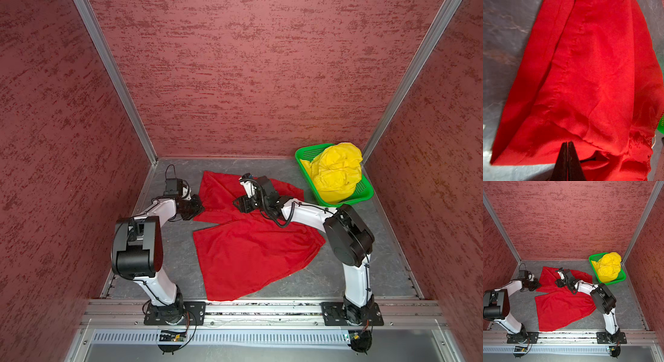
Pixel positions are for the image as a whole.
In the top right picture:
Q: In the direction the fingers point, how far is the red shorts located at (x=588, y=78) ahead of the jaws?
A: 68 mm
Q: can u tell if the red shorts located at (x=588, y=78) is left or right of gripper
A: right
